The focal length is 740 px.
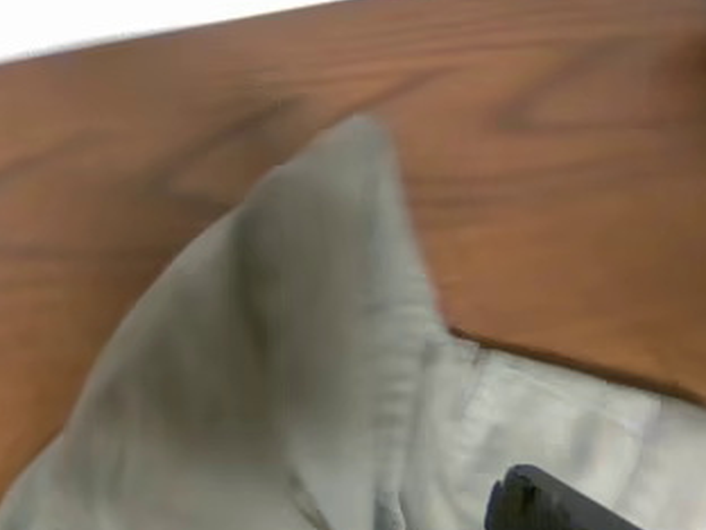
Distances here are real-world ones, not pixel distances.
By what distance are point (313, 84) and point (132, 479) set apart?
0.774ft

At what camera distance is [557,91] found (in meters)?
0.44

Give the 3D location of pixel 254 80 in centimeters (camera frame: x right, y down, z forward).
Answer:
(-5.7, -10.4, 41.2)

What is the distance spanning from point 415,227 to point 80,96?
197mm

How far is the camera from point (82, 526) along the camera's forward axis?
28.7cm

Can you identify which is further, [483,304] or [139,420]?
[483,304]

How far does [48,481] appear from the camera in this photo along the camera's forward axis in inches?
11.64

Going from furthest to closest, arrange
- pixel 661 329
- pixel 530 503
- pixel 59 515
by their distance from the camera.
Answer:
pixel 661 329 > pixel 59 515 > pixel 530 503

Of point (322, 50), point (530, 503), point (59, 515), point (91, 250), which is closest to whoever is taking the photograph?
point (530, 503)

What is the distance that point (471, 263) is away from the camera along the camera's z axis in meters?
0.38

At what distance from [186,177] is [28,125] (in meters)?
0.10

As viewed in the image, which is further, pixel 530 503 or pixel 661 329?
pixel 661 329

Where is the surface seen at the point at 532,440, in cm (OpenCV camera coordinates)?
(7.1, 7.1, 31.9)

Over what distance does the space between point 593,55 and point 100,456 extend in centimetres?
35.1

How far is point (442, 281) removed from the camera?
1.237 feet

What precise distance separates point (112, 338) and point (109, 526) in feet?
0.29

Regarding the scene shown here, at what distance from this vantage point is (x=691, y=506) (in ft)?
1.03

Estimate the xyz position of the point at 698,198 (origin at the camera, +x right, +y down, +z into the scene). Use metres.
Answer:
(0.176, -0.035, 0.420)

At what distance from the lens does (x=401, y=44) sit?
437 mm

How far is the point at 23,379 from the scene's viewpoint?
12.64 inches

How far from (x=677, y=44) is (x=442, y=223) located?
0.19m

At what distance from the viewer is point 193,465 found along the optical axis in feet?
0.97
